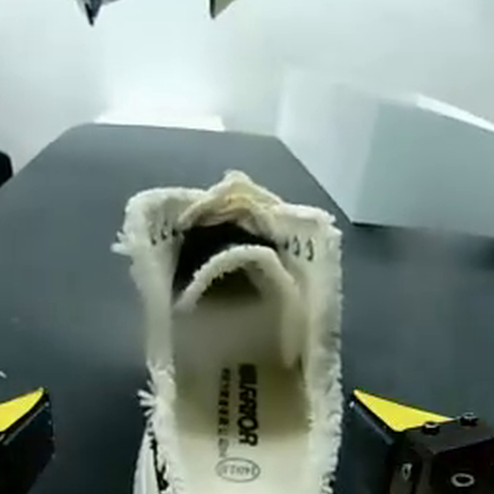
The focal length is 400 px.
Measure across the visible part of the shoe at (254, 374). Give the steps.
Real size: about 7.1 cm
Opposite edges: (149, 383), (340, 368)
Apparent size = sqrt((340 - 149)^2 + (383 - 368)^2) = 192 px
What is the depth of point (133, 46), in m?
1.385
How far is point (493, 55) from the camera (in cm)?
130.9
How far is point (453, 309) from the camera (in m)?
0.290
